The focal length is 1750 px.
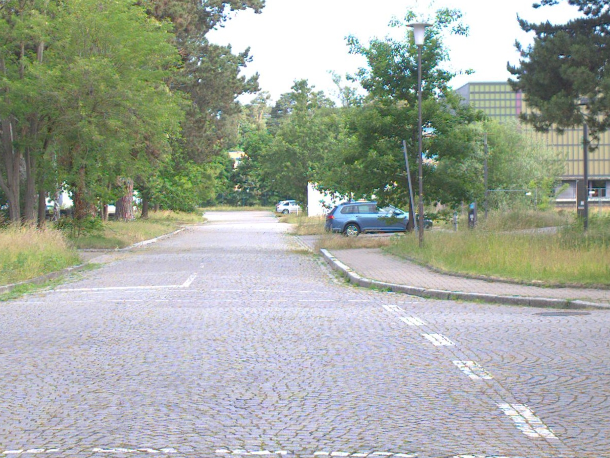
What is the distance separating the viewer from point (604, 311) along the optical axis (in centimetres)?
2311

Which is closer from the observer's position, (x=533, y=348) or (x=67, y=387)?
(x=67, y=387)

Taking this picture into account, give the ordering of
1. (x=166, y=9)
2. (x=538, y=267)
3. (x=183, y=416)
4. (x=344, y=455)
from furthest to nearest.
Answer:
(x=166, y=9)
(x=538, y=267)
(x=183, y=416)
(x=344, y=455)

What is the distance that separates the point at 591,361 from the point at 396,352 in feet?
6.01

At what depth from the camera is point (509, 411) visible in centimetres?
1244

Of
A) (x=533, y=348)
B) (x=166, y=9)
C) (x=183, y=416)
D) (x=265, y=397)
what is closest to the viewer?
(x=183, y=416)

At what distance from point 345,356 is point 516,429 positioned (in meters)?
4.86

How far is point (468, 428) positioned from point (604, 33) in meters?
33.4

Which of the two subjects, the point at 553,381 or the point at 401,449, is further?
the point at 553,381

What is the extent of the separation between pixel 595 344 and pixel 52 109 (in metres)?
38.6

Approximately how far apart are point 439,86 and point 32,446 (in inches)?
1656

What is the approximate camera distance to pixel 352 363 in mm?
15578

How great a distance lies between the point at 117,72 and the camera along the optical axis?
53.1 meters

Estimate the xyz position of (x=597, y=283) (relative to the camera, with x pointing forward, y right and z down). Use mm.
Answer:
(28262, 4696, 872)

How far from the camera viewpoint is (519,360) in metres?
15.9

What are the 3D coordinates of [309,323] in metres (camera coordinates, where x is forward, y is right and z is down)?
(20.83, 0.05, 1.11)

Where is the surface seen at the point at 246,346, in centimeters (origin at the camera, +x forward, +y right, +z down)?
(1717, -58, 114)

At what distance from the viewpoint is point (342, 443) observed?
10759mm

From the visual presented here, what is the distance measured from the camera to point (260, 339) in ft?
60.0

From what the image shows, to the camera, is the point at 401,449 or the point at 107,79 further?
the point at 107,79

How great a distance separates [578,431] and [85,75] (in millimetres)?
43207

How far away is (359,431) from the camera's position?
11292mm

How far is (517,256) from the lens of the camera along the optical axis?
3157 centimetres
